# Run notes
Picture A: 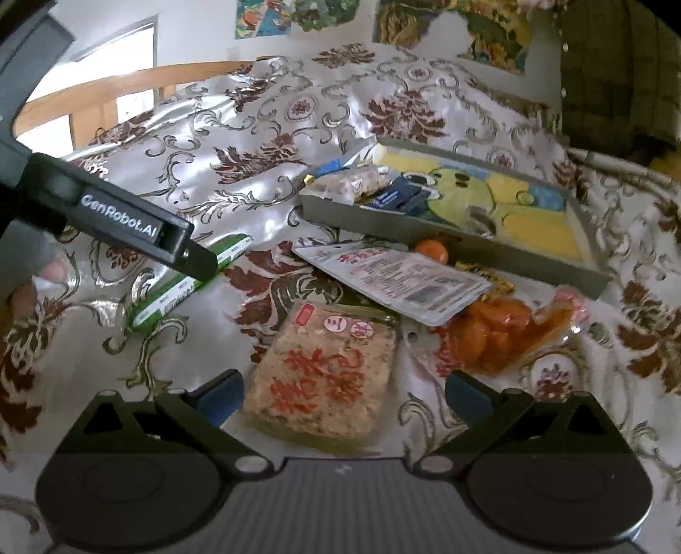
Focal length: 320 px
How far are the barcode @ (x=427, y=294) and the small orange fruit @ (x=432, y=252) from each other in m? 0.084 m.
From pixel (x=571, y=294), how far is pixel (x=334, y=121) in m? 0.482 m.
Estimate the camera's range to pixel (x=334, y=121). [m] 0.507 m.
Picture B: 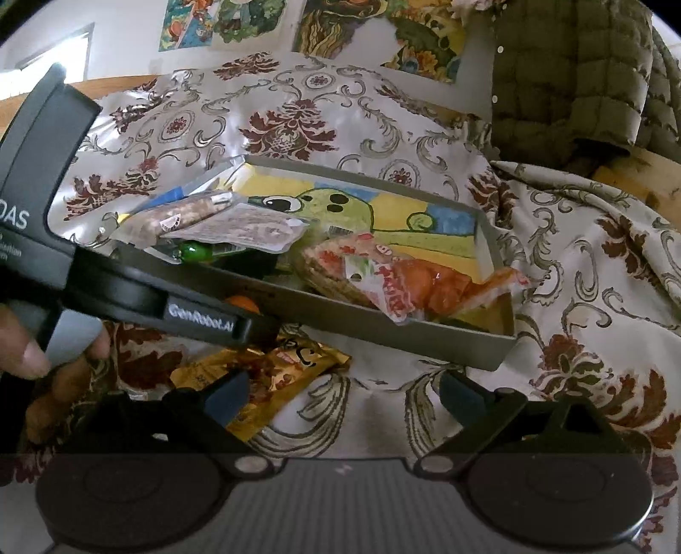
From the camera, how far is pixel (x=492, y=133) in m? 0.632 m.
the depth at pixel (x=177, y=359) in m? 0.167 m.
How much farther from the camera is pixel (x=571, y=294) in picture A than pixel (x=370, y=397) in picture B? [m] 0.031 m.
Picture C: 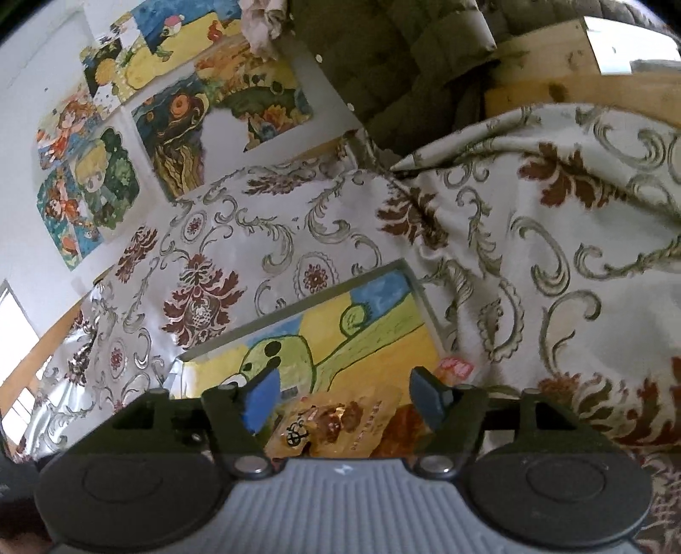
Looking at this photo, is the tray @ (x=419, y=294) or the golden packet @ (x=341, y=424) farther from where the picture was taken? The tray.
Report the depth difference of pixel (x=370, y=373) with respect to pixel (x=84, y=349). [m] -0.237 m.
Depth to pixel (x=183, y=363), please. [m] 0.414 m.
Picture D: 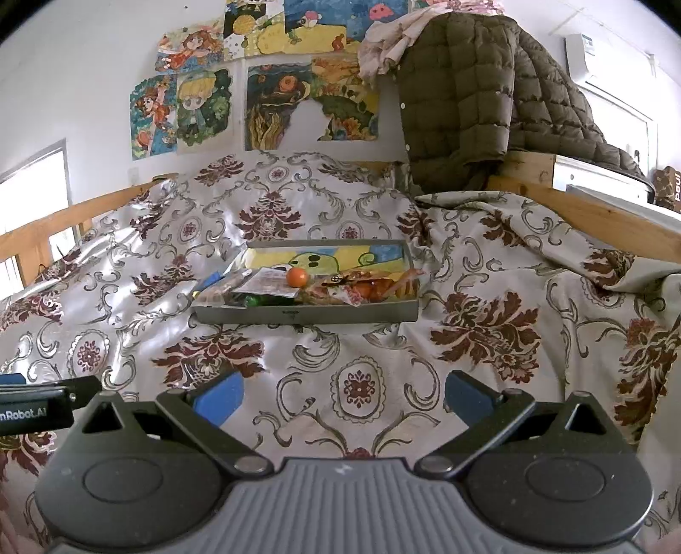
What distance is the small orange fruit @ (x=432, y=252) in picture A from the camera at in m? 0.290 m.
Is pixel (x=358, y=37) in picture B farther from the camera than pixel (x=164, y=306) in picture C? Yes.
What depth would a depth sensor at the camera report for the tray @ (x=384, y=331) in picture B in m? 0.210 m.
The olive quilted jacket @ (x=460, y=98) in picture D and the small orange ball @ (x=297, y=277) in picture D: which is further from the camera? The olive quilted jacket.
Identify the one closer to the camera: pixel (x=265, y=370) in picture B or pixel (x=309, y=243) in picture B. Pixel (x=265, y=370) in picture B.
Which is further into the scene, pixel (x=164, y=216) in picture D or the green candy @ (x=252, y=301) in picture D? Pixel (x=164, y=216) in picture D.
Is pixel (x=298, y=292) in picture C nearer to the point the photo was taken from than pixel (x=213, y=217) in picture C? Yes.
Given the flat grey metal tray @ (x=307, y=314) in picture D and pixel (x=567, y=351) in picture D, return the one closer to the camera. Pixel (x=567, y=351) in picture D.
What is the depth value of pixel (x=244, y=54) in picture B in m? 0.792 m.
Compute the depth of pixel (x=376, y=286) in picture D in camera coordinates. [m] 0.451 m.
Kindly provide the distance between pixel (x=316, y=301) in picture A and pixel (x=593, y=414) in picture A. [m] 0.204 m.
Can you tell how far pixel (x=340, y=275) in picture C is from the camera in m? 0.426 m.
